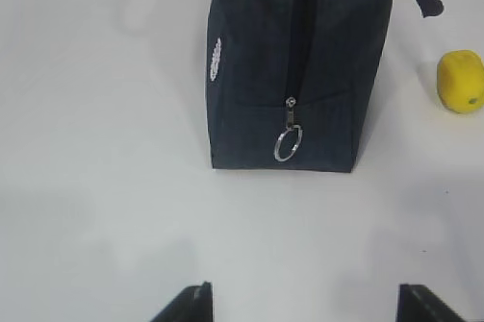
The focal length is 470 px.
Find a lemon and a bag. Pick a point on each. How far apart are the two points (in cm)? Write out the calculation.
Lemon: at (462, 73), depth: about 46.7 cm
Bag: at (294, 46), depth: about 31.1 cm
Difference in the image plane: about 16.5 cm
Depth difference = 46.7 - 31.1 = 15.6 cm
Distance = sqrt(difference in the image plane^2 + depth difference^2) = sqrt(16.5^2 + 15.6^2) = 22.7 cm
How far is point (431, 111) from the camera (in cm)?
48.4
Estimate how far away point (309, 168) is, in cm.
42.3
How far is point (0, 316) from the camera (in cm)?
34.3
